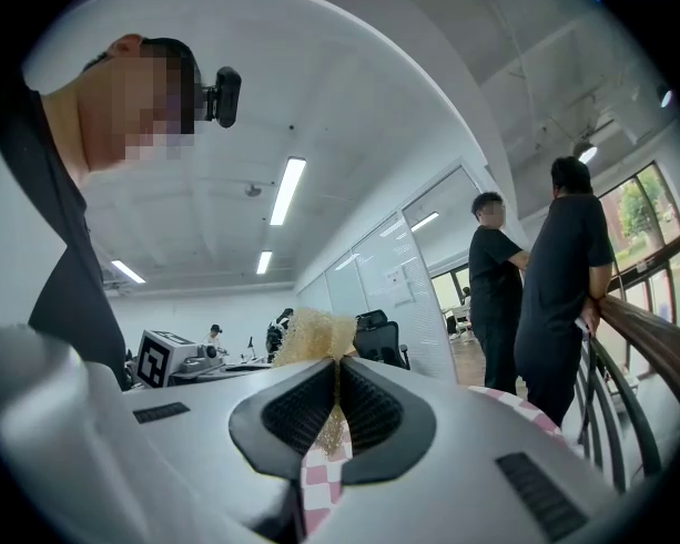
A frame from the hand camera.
Q1. i need the depth for the point at 478,367
A1. 191 cm

Q2. i need the depth for the point at 436,324
A2. 168 cm

Q3. Give the 3D distance separating the point at 358,307 and the sponge @ 314,336.
A3. 272 cm

